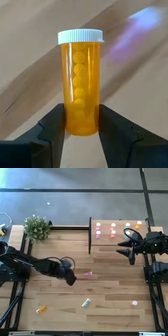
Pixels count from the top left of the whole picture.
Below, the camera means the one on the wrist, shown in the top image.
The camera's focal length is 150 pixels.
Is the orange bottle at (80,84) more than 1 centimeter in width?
Yes.

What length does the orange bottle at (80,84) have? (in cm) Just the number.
6.4

